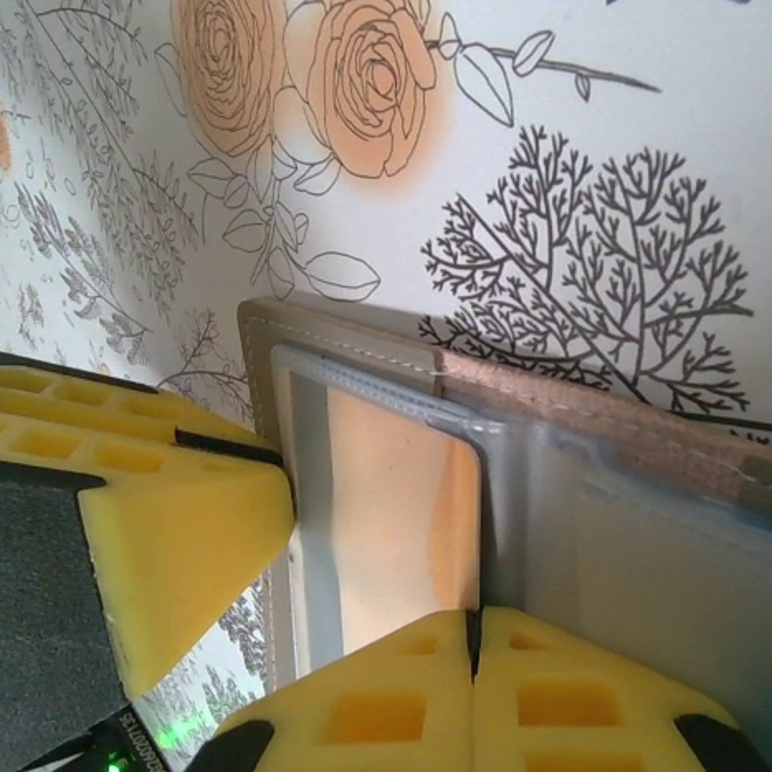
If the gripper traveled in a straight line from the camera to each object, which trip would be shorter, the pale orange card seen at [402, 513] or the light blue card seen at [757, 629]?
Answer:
the light blue card
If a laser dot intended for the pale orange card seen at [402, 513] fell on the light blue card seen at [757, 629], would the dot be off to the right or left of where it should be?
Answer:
right
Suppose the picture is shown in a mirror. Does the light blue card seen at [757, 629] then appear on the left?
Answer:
yes
